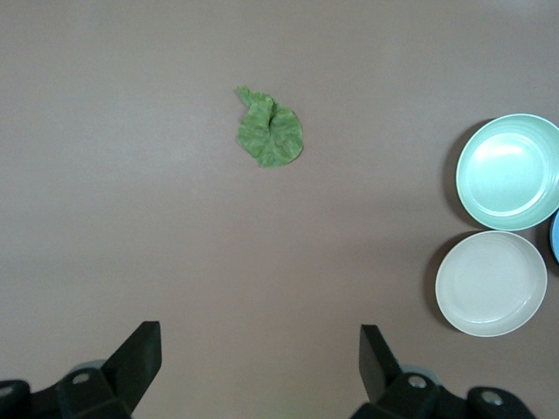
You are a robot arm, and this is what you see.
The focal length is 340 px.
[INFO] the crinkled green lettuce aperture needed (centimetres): 10.5
